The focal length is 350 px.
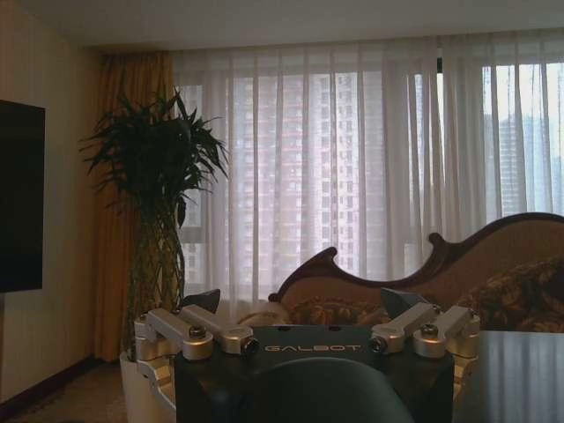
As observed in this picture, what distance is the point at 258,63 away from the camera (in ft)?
8.511

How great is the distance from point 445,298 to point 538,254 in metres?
0.527

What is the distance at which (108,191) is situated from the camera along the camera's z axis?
249.2cm

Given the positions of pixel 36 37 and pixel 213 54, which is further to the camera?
pixel 213 54

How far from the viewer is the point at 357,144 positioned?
8.197 ft

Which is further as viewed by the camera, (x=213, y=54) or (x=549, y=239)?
(x=213, y=54)

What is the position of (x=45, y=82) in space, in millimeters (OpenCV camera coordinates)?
(-1431, -804, 2070)

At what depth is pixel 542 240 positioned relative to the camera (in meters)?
1.733

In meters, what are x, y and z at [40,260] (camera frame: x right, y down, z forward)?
(-1.243, 0.228, 1.759)

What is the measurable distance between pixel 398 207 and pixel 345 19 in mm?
1270

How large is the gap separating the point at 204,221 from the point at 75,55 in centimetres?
141.1

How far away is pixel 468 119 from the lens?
96.62 inches

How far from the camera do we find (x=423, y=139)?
246.4 centimetres

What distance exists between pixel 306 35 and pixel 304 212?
1.198m

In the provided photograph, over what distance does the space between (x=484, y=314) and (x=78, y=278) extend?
2447 millimetres

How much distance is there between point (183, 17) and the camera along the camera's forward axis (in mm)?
2043

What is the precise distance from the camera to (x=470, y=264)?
178.8 cm

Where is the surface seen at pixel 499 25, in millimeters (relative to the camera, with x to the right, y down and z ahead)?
(1369, -1209, 2177)

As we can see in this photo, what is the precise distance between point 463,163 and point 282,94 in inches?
54.73

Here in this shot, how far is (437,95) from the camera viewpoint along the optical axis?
2471 millimetres

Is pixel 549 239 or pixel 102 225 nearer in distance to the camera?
pixel 549 239
